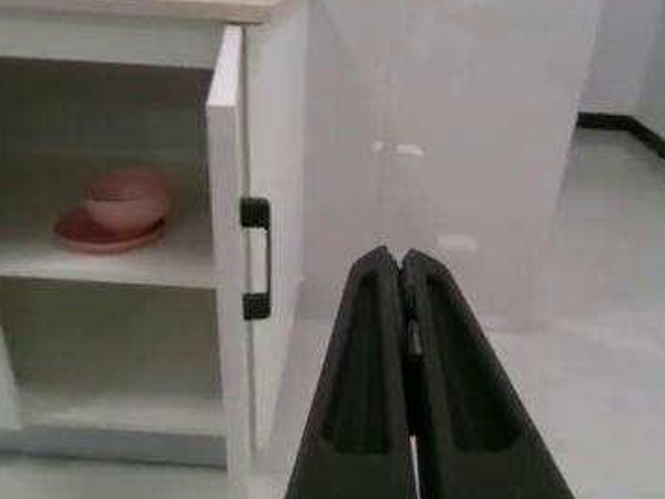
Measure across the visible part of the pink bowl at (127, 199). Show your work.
True span ≈ 13.0 cm
Endpoints: (88, 213), (169, 186)
Span in the image = √((169 - 88)² + (213 - 186)²) = 85 px
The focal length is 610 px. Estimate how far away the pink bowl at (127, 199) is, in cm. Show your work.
Depth = focal length · true span / span in the image = 610 · 13.0 / 85 = 93.3 cm
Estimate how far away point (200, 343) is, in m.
1.15
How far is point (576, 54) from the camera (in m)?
1.24
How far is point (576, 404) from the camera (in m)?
1.27
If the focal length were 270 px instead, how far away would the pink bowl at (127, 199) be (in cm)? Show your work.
Depth = focal length · true span / span in the image = 270 · 13.0 / 85 = 41.3 cm
